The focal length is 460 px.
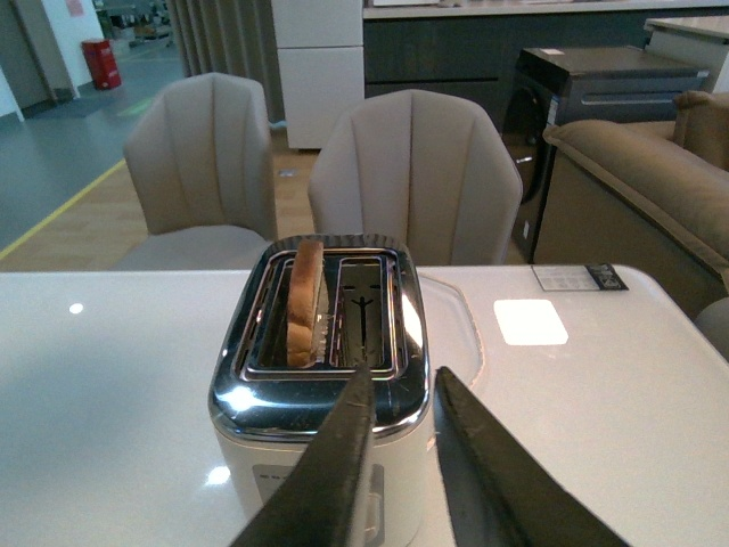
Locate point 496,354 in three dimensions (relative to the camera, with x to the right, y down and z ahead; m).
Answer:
(0.174, 0.101, 0.601)

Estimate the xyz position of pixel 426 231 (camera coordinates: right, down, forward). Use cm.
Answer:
(16.1, -12.3, 118.5)

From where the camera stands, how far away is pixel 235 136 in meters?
1.343

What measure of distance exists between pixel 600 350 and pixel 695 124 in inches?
51.84

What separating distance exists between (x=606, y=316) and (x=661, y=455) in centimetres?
23.5

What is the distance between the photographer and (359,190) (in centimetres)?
111.4

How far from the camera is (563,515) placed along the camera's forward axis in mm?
62

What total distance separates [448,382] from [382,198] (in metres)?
1.067

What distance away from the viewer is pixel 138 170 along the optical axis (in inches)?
53.85

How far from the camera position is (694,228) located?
3.529 ft

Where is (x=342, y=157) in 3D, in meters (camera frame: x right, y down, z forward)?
(-0.052, -0.282, 1.056)

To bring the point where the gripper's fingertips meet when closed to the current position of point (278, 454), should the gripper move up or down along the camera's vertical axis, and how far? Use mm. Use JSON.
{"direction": "down", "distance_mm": 85}

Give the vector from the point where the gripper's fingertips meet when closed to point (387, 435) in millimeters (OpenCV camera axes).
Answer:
(6, 74, 179)

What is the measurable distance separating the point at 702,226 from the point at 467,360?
2.745ft

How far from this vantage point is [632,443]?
1.606ft

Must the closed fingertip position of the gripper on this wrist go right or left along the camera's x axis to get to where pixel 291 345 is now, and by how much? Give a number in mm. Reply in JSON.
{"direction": "left", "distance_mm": 61}

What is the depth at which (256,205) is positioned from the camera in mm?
1416

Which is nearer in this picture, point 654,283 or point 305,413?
point 305,413

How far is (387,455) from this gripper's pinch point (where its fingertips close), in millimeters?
208

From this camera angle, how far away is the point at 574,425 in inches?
20.04

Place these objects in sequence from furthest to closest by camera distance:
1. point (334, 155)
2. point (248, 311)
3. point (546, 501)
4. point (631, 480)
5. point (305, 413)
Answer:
point (334, 155), point (631, 480), point (248, 311), point (305, 413), point (546, 501)

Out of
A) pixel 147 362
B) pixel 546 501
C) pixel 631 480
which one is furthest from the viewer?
pixel 147 362

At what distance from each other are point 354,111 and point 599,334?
0.732m

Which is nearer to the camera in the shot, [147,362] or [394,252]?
[394,252]

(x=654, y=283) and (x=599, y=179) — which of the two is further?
(x=599, y=179)

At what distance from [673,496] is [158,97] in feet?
4.859

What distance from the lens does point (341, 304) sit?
41.7cm
